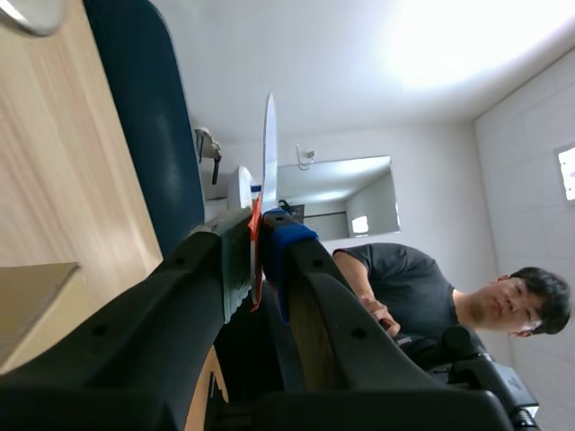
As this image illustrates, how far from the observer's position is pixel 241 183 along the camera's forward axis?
2.507 meters

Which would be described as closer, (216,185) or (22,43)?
(22,43)

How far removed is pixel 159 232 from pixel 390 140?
8.597 ft

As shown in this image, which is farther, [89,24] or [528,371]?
[528,371]

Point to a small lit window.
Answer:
(568, 173)

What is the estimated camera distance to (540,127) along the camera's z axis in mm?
2227

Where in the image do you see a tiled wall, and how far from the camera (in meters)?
(530,179), 2.363 meters

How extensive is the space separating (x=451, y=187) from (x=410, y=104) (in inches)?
32.40

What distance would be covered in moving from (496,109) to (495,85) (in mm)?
386

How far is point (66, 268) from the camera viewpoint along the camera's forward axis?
18.2cm

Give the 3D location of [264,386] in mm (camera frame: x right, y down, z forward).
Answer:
(-83, 511, 1032)

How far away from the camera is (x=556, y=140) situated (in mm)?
2116

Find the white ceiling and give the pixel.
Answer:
(296, 54)

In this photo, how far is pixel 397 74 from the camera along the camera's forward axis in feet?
6.711

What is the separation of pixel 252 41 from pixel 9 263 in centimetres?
158.1

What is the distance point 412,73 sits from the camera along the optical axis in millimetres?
2047

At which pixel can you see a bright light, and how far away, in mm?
(467,37), 1718 mm

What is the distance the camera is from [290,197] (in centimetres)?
351.4

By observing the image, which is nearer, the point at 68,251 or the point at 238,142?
the point at 68,251

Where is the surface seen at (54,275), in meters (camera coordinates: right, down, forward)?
(-0.122, 0.032, 0.178)

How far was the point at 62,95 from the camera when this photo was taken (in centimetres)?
36.1
